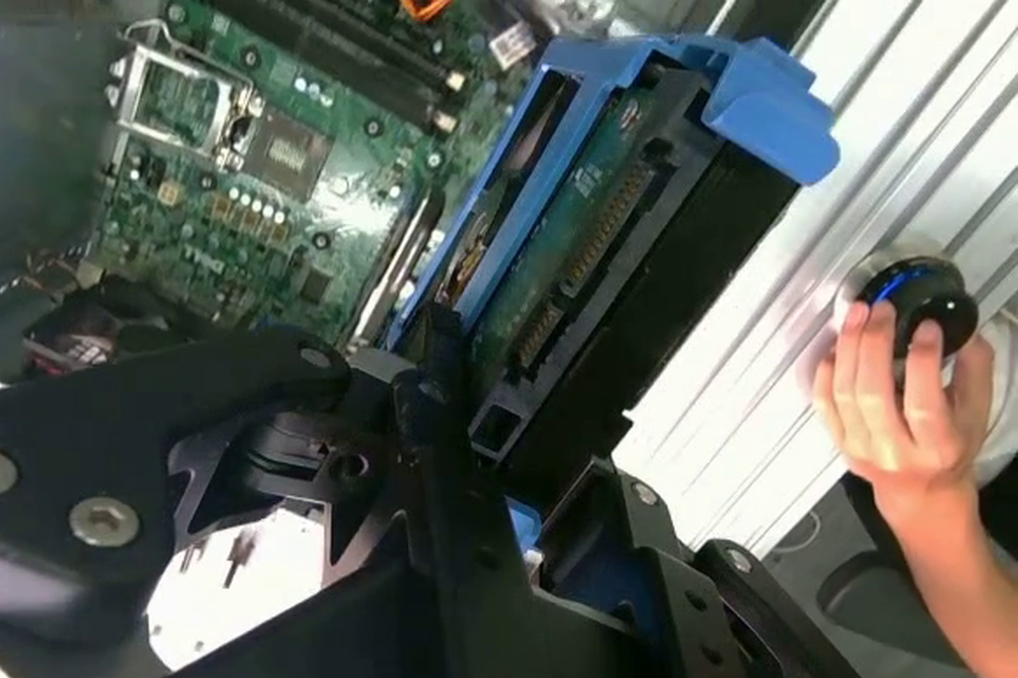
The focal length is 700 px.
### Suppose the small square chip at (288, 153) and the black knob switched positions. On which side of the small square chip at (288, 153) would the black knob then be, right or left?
left

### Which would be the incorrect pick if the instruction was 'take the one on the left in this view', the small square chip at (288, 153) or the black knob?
the black knob

